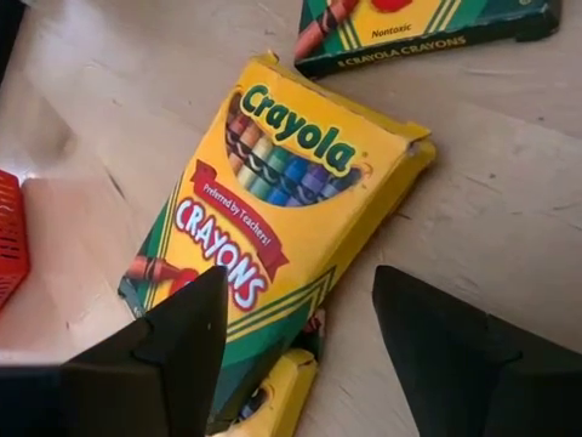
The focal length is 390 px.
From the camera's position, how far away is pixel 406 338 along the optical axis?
9.0cm

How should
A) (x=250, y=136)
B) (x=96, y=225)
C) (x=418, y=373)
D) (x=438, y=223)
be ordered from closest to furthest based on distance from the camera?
(x=418, y=373) → (x=438, y=223) → (x=250, y=136) → (x=96, y=225)

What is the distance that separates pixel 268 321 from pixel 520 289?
0.064m

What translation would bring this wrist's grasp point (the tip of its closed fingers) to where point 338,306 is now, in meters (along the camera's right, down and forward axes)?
(0.010, 0.009, 0.011)

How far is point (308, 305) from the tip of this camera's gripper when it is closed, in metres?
0.007

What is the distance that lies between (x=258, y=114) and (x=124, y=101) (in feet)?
0.409

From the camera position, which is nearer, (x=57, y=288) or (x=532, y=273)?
(x=532, y=273)

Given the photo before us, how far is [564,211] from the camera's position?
91 millimetres

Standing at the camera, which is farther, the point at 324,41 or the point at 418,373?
the point at 324,41

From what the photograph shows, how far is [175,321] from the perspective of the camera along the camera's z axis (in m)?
0.070

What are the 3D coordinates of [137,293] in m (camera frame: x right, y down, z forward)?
(-0.060, 0.029, 0.151)

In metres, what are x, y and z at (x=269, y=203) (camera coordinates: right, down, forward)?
(-0.007, -0.005, 0.120)

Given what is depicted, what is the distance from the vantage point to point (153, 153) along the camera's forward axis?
0.191 m

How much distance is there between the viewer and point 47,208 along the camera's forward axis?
0.855ft

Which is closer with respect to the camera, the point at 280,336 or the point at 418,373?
the point at 418,373

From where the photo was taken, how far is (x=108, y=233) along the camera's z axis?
206mm

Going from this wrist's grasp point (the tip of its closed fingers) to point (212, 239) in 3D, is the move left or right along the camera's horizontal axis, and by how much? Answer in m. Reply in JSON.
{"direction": "left", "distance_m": 0.031}

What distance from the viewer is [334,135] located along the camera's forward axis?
11.1 centimetres

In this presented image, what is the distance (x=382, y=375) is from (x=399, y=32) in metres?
0.095

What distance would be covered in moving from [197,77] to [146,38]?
6.0cm

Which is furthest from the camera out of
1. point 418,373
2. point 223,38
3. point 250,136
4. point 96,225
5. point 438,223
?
point 96,225

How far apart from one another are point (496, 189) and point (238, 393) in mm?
91

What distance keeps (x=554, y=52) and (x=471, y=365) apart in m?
0.078

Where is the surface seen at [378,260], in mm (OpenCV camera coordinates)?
(25, 12, 115)

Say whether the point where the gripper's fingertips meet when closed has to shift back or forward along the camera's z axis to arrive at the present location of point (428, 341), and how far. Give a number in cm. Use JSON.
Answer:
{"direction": "back", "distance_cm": 2.9}

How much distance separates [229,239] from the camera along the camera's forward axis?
4.96 inches

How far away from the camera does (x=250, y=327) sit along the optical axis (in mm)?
115
